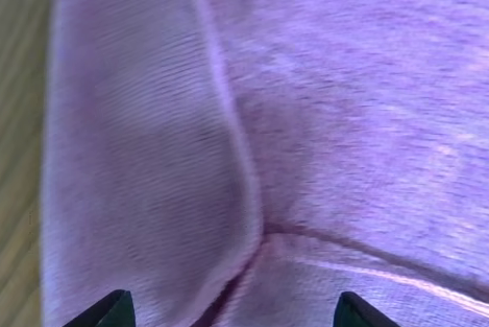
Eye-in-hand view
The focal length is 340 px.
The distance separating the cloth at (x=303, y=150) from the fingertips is 69 mm.
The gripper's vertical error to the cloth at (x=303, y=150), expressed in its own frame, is 27 mm up.
